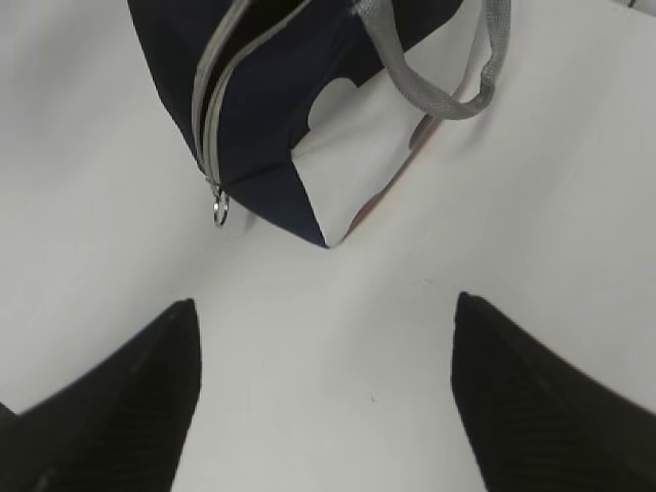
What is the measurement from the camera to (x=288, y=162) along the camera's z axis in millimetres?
325

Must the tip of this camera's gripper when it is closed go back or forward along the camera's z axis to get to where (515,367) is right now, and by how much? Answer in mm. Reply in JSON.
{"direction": "back", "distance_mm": 34}

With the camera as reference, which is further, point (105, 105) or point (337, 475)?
point (105, 105)

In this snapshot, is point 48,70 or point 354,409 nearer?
point 354,409

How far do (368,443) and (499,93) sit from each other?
0.312m

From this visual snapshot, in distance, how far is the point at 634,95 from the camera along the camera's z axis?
0.439 m

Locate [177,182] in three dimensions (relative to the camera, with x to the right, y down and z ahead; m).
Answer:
(-0.135, -0.039, 0.444)

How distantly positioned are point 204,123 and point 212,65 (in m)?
0.040

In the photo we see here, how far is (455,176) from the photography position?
0.426m

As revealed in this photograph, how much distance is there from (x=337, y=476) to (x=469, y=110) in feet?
0.860

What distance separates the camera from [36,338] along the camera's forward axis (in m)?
0.403

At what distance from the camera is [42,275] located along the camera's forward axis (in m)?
0.422

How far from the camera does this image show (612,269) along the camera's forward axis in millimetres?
390

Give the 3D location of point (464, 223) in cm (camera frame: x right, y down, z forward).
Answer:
(11.0, -0.3, 41.1)

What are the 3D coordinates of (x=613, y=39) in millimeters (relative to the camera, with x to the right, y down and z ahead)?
(257, -171, 461)

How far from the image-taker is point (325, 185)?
0.357m

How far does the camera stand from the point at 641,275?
0.386m

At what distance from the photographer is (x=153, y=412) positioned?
0.090 meters

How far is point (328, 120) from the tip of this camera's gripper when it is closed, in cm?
22.2

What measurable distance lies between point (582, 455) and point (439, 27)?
304mm

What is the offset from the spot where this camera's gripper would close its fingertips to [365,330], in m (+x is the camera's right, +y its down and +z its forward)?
(0.028, 0.054, 0.266)

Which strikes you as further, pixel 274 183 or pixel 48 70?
pixel 48 70

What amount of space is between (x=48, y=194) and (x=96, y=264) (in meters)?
0.086

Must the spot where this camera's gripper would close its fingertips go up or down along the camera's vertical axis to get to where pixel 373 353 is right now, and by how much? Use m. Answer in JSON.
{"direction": "down", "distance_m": 0.070}
